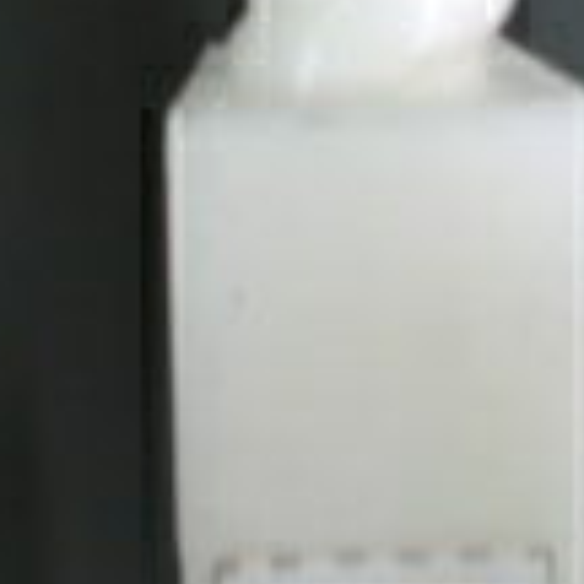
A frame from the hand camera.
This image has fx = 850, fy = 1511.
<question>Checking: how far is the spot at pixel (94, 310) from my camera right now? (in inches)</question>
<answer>4.9 in</answer>
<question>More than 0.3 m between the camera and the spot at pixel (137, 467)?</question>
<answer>no</answer>
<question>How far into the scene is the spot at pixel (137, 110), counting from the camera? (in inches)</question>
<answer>4.8 in</answer>
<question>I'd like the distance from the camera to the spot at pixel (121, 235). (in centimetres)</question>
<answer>12.3 cm</answer>
